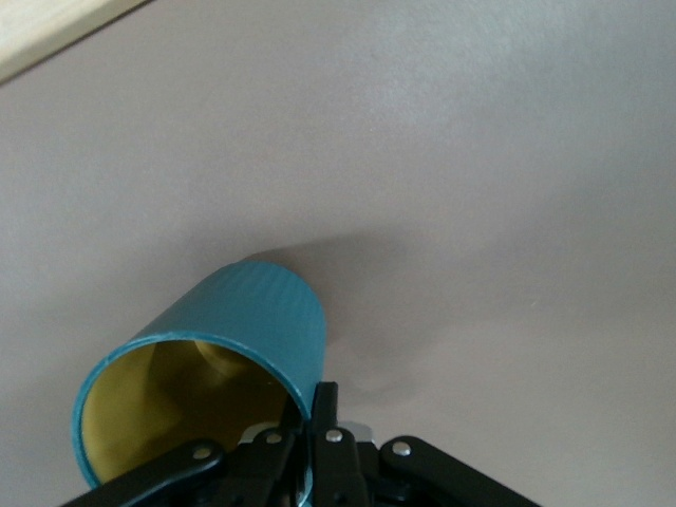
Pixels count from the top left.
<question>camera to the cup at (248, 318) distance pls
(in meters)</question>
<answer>Its depth is about 0.144 m.</answer>
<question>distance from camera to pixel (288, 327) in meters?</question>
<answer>I'd say 0.156 m.</answer>
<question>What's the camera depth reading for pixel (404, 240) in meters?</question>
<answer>I'd estimate 0.222 m.</answer>
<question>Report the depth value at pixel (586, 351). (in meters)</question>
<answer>0.232 m, roughly.</answer>
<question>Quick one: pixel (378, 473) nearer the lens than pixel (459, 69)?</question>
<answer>yep</answer>
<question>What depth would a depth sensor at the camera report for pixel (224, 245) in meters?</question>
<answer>0.226 m.</answer>
